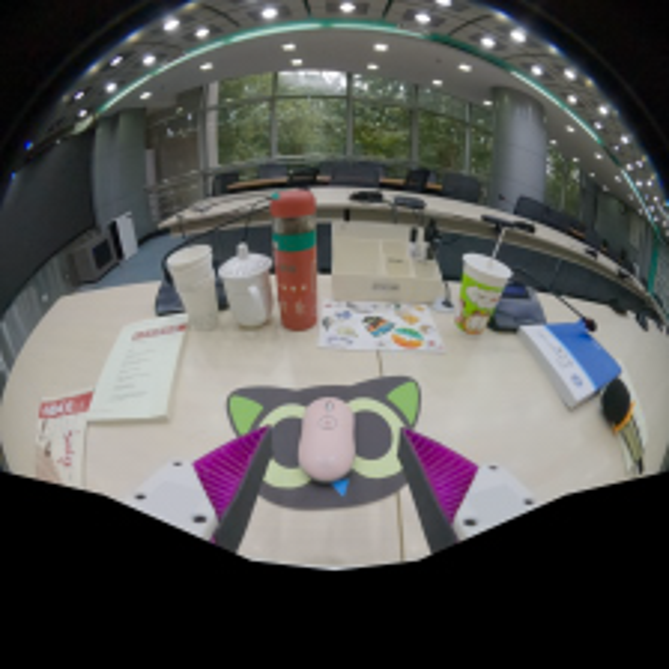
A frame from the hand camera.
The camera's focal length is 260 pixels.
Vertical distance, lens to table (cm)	27.0
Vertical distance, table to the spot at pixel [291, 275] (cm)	10.2
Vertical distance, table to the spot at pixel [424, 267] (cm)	6.3
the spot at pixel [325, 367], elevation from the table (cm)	0.0
